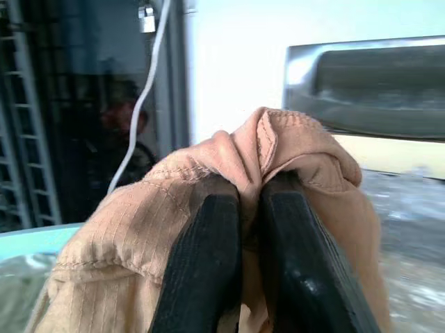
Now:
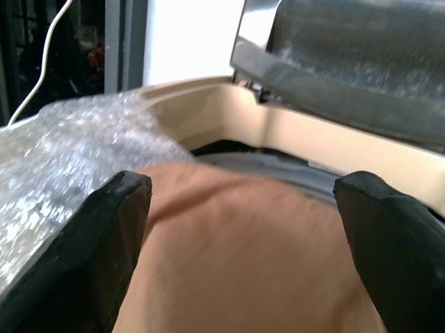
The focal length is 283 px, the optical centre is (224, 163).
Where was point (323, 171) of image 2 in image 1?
out of view
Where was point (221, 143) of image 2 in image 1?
hidden
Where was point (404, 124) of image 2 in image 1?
out of view
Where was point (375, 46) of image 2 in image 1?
out of view
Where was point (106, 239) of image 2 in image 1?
on the gripper
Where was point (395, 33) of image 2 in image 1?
out of view
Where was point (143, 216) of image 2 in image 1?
on the gripper
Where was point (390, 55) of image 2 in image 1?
out of view
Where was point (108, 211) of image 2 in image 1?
on the gripper
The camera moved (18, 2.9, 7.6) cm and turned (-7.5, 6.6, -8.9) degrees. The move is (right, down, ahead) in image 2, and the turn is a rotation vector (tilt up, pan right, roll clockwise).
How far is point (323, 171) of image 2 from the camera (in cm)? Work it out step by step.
Match in image 1: out of view, so can't triangulate
Estimated depth: about 44.0 cm
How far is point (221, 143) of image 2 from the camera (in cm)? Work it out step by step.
Match in image 1: hidden, so can't triangulate
Estimated depth: about 47.1 cm
